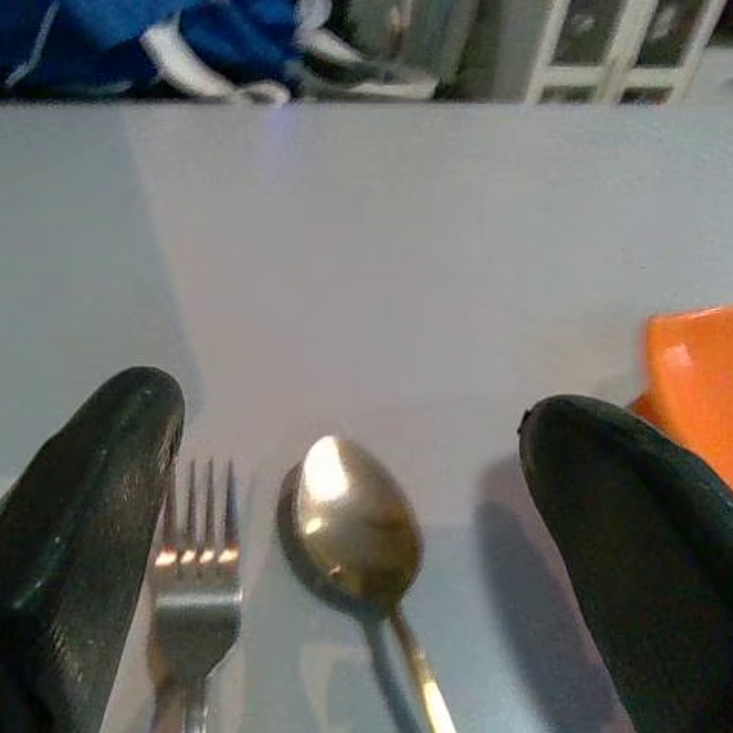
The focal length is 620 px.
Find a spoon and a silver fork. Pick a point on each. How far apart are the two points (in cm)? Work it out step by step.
Spoon: pixel (353, 523), depth: about 20.9 cm
Silver fork: pixel (197, 568), depth: about 18.9 cm
Gap in the image plane: about 5.0 cm
Depth gap = 20.9 - 18.9 = 2.0 cm
Straight-line distance = sqrt(gap in the image plane^2 + depth gap^2) = sqrt(5.0^2 + 2.0^2) = 5.4 cm
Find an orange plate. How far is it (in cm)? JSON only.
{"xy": [720, 362], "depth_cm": 22.7}
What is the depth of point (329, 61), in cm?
77.8
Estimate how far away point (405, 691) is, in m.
0.175
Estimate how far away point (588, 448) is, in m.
0.086
